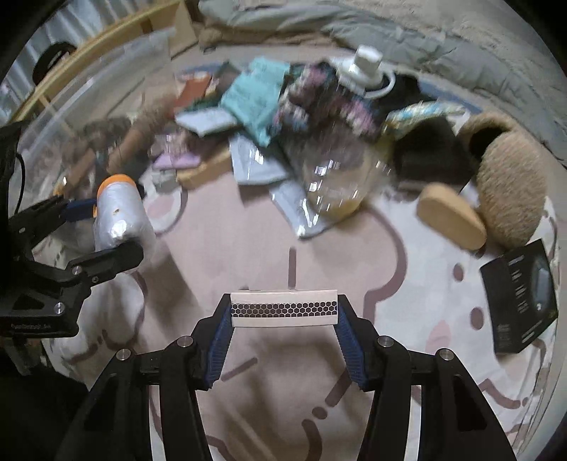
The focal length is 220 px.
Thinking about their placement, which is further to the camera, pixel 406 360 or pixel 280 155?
pixel 280 155

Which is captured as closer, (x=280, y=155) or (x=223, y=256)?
(x=223, y=256)

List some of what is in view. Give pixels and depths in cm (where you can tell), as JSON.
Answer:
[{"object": "black honeycomb strip", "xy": [284, 307], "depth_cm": 11.3}, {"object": "furry slipper", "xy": [507, 199]}, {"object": "black box", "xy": [521, 294]}, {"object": "white bottle", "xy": [365, 67], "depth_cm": 17.8}]

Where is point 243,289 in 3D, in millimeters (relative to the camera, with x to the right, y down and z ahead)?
(-38, 41, 194)

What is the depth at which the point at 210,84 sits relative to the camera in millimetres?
291

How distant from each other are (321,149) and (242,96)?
142mm

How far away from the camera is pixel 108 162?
0.24 m

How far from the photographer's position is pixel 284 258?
0.20m

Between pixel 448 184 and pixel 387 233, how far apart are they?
11.6 cm

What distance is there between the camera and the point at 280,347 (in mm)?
168

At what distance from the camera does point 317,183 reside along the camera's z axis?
185 millimetres

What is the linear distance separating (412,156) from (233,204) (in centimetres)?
20.3

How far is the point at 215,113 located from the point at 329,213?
0.20m

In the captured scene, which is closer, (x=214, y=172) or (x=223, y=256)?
(x=223, y=256)

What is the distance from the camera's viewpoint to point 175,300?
0.20 meters

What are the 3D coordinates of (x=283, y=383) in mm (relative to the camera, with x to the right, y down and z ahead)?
(-2, 115, 154)

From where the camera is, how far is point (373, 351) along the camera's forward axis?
7.2 centimetres

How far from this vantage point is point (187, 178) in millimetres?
260
